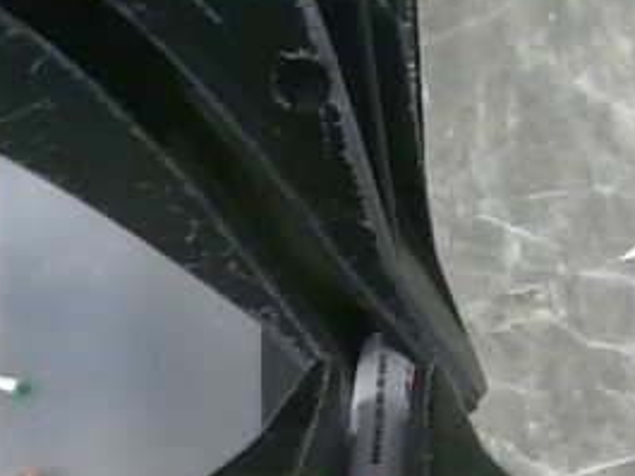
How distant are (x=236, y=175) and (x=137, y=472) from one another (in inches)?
18.82

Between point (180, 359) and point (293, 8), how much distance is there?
1.578ft

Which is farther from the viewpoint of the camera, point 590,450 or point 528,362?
point 528,362

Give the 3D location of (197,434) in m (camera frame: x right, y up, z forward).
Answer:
(-0.069, -0.114, 0.553)

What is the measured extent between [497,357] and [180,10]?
1.053 feet

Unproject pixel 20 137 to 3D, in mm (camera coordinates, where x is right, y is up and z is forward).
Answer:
(-38, 13, 127)

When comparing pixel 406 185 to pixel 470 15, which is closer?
pixel 406 185

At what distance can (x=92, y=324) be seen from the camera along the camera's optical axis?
0.671 m

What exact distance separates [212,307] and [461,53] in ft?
0.702

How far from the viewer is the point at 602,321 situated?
37.3 cm

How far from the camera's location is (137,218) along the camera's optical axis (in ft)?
0.467

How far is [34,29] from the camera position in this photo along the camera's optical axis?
111 millimetres

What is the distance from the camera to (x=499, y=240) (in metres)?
0.423

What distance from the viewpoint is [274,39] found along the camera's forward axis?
121mm

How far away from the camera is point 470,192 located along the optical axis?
17.44 inches

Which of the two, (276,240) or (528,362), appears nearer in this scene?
(276,240)

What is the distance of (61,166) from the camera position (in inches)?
5.21

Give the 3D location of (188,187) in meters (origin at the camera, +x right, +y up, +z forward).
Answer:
(-0.018, 0.007, 0.138)

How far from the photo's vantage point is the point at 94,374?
0.653 m

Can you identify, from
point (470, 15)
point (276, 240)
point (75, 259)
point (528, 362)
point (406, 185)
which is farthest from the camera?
point (75, 259)

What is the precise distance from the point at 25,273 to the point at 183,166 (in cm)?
66.8

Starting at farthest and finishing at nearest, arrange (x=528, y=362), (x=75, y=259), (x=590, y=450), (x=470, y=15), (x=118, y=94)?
(x=75, y=259), (x=470, y=15), (x=528, y=362), (x=590, y=450), (x=118, y=94)
